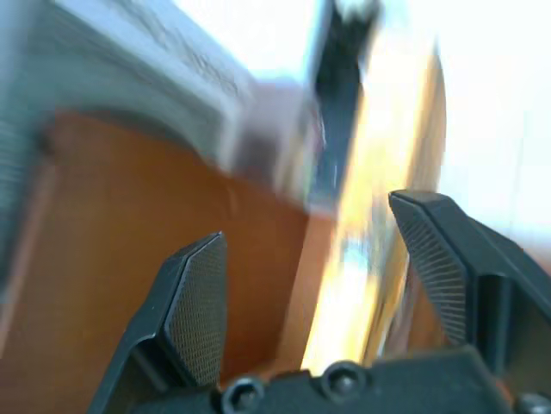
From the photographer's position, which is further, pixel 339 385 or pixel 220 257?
pixel 220 257

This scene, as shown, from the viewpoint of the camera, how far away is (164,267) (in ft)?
0.282

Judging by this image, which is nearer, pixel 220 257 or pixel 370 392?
pixel 370 392

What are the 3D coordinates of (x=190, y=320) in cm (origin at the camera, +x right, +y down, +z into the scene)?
(-2.0, 2.6, 7.8)

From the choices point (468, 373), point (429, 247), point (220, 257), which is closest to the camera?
point (468, 373)

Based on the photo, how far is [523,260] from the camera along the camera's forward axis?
6.8 cm

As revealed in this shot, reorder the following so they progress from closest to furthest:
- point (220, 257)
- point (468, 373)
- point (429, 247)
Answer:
point (468, 373) < point (429, 247) < point (220, 257)

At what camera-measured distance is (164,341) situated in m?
0.067

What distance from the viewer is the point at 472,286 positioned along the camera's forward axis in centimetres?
6.7

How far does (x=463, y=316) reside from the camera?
7.1 centimetres

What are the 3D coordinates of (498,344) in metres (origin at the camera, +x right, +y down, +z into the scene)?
(0.046, 0.028, 0.070)

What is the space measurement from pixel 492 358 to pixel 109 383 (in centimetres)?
7.7

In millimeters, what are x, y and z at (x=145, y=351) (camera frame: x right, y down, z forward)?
(-26, 28, 67)

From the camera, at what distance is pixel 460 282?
69 mm

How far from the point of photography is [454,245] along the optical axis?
0.070 m

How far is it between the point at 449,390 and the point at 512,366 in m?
0.029

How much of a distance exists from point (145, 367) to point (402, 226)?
0.074 meters

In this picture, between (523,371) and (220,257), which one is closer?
(523,371)

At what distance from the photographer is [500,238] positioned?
72 mm

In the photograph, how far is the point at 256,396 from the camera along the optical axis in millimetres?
61

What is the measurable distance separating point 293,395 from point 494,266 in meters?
0.046
